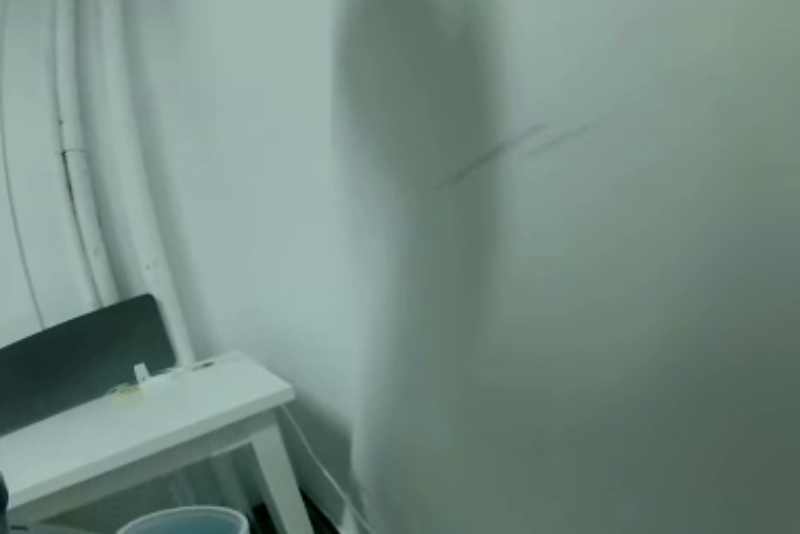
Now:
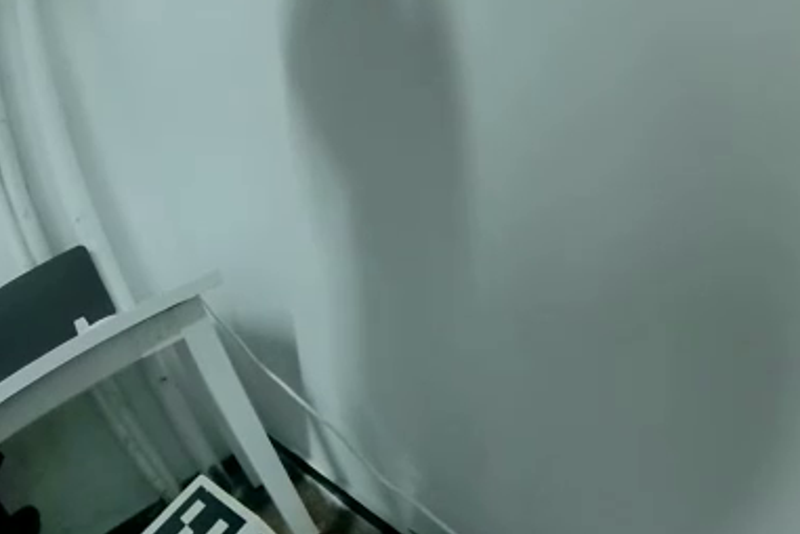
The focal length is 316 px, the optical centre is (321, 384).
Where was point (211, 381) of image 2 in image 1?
[270, 481]
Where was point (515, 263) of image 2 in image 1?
[584, 490]
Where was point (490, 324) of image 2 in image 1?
[547, 519]
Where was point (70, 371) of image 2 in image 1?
[141, 464]
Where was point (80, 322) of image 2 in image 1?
[140, 369]
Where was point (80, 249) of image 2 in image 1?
[148, 297]
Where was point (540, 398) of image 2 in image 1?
out of view
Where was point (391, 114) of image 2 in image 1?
[504, 316]
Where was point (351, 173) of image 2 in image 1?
[446, 343]
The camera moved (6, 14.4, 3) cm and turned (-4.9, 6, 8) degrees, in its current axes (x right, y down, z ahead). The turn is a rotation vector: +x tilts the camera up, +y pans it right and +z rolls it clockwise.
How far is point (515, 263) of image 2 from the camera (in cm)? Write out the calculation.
Same point in image 1: (584, 490)
Lens distortion: too large to triangulate
Depth: about 23.2 cm
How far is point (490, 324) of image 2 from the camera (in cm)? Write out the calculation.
Same point in image 1: (547, 519)
Lens distortion: too large to triangulate
Depth: about 28.5 cm
